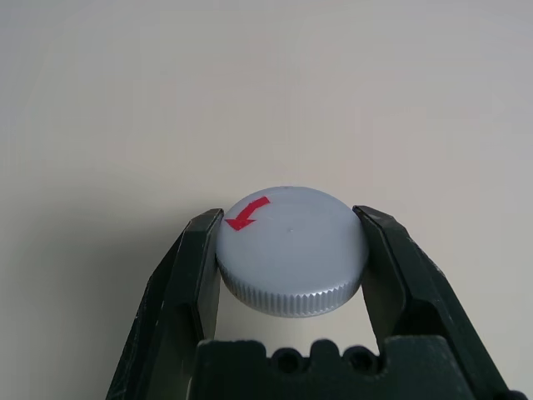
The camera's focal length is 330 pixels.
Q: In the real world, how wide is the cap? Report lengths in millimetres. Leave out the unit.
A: 47
